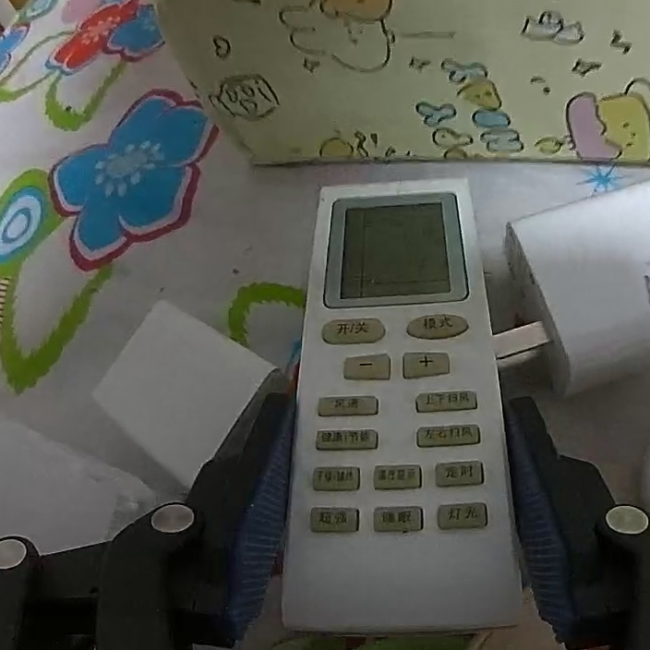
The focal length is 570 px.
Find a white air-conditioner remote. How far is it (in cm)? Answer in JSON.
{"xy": [402, 499], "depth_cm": 10.0}
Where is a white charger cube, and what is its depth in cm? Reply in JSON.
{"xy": [632, 273], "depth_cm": 13.2}
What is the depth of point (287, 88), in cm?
16.2
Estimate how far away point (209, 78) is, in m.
0.16
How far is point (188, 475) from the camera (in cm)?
12.4
